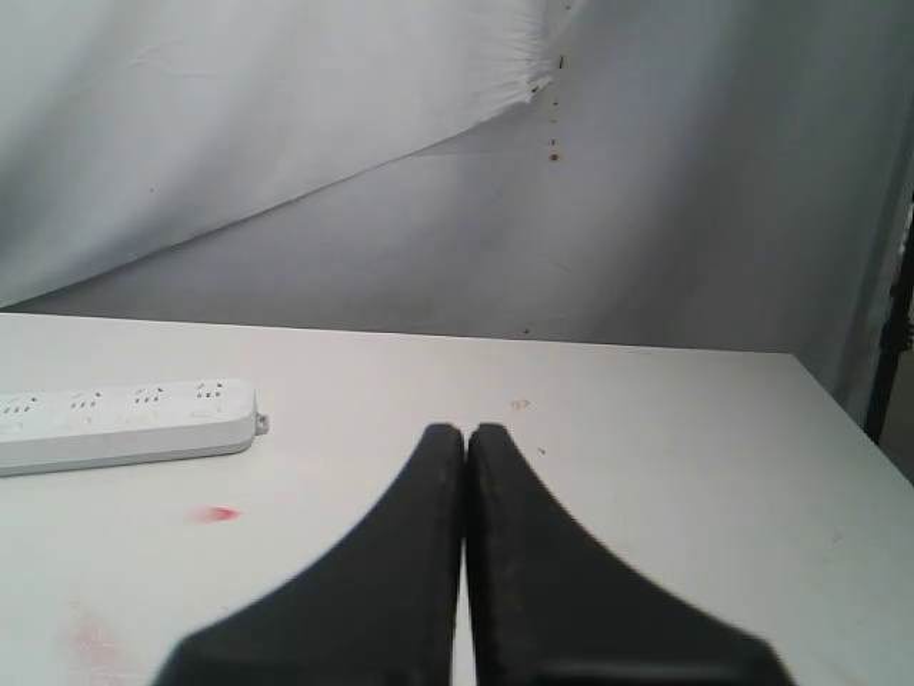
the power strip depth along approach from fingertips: 337 millimetres.
